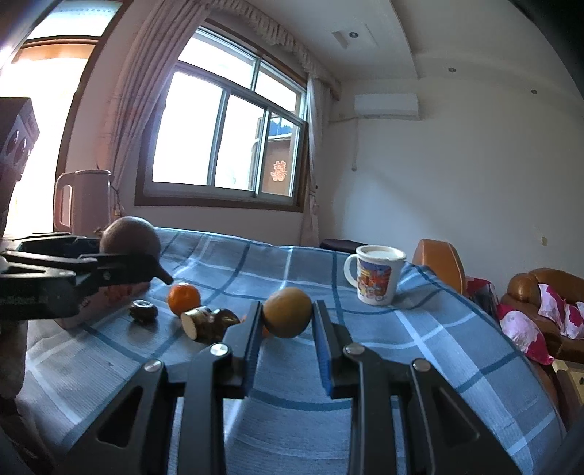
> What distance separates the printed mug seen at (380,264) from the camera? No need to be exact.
Approx. 36cm.
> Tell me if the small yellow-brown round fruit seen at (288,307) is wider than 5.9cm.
No.
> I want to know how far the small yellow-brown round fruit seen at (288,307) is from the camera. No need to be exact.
Approx. 11cm.
